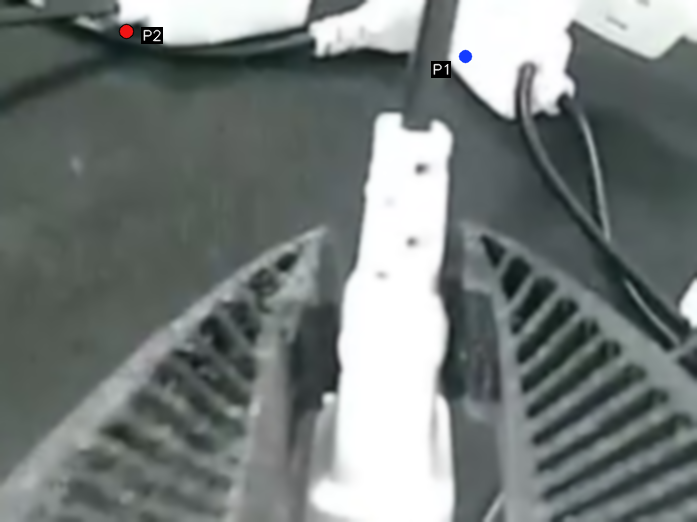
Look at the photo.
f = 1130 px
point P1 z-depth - 314 mm
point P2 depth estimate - 309 mm
